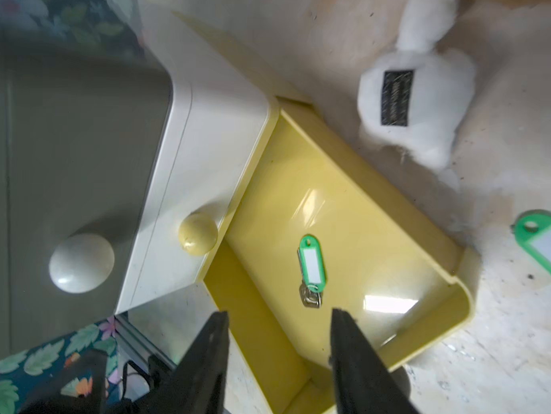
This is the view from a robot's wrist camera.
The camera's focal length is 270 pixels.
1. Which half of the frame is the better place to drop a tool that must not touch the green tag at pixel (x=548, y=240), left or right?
Left
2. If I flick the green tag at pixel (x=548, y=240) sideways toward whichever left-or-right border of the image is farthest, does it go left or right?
Left
